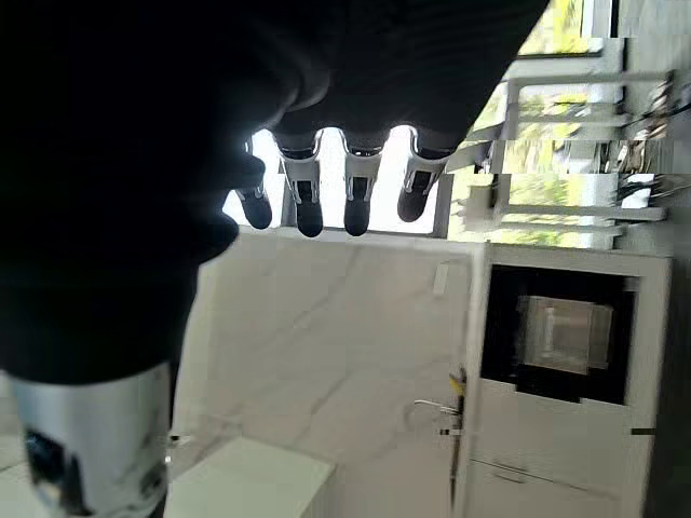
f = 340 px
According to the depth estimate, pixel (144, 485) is six centimetres from the camera.
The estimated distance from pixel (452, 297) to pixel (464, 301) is six centimetres.
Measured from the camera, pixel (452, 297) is one hundred sixty-eight centimetres away.
